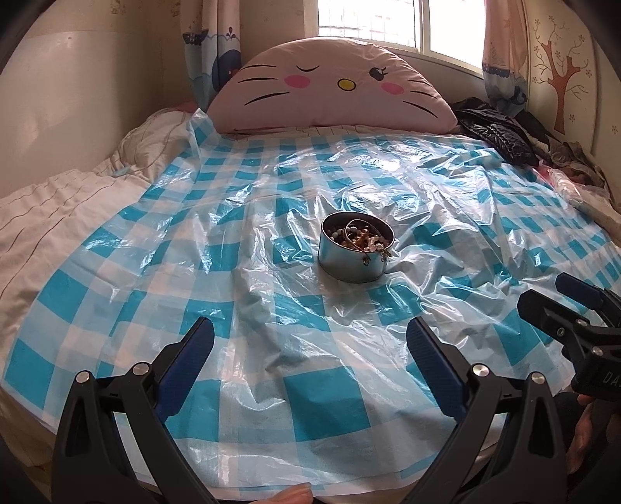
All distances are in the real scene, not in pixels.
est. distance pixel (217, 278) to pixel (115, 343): 0.16 meters
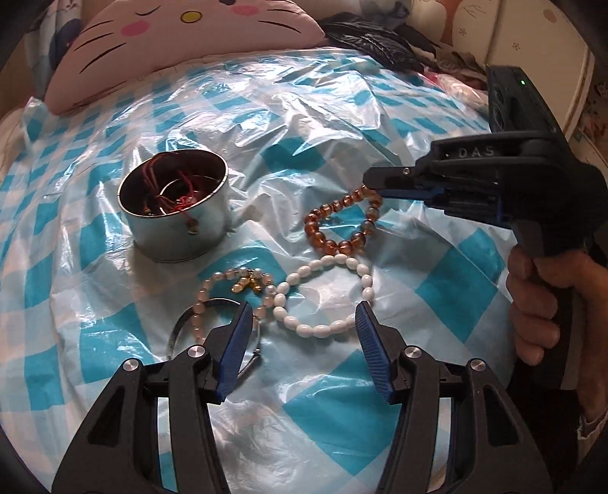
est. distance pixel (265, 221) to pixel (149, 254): 0.10 meters
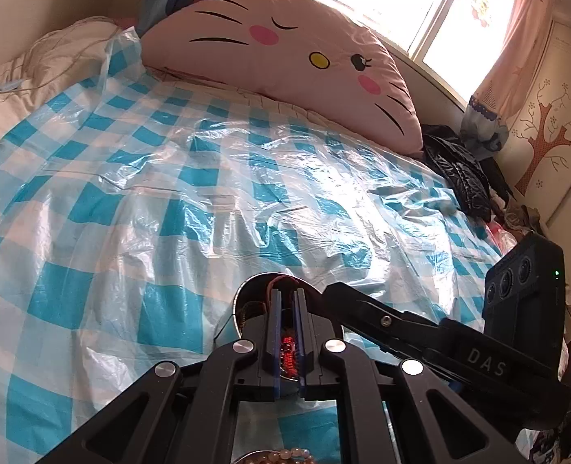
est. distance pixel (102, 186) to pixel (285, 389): 0.28 meters
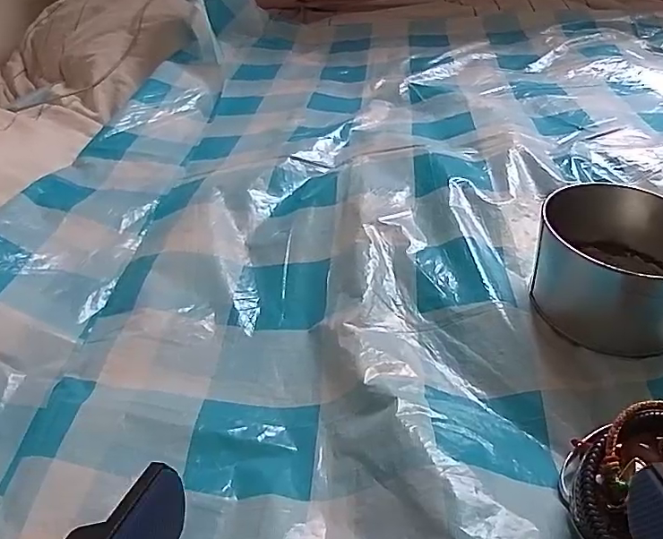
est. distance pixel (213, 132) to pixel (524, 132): 0.30 meters
